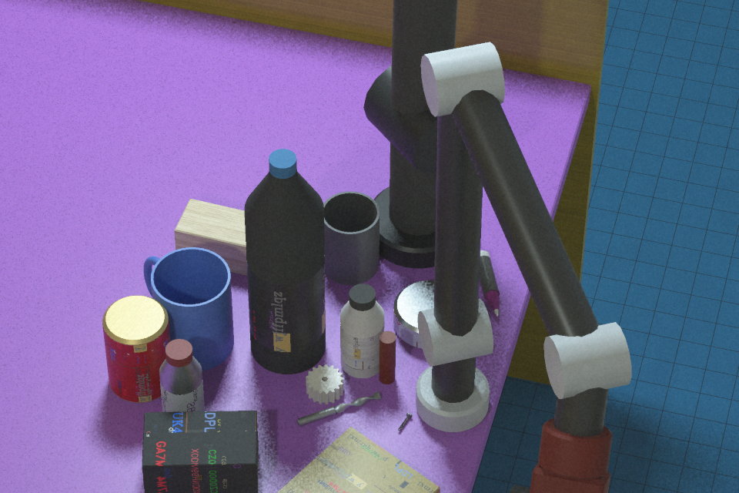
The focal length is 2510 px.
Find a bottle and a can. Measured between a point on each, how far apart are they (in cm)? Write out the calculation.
Bottle: pixel (361, 332), depth ~ 284.5 cm
Can: pixel (135, 347), depth ~ 280.1 cm
Difference across the image ~ 25.2 cm
Depth difference = 284.5 - 280.1 = 4.4 cm
Total distance = sqrt(difference across the image**2 + depth difference**2) = sqrt(25.2**2 + 4.4**2) = 25.6 cm
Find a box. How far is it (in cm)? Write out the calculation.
Pixel: (200, 452)
Edge pixels: (142, 451), (258, 451)
Size in the image = 258 - 142 = 116 px
True size ~ 12.6 cm
Depth = focal length * true size / size in the image = 2510 * 12.6 / 116 = 272.6 cm
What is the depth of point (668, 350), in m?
3.74
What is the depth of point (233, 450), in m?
2.75
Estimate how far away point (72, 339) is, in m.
2.94
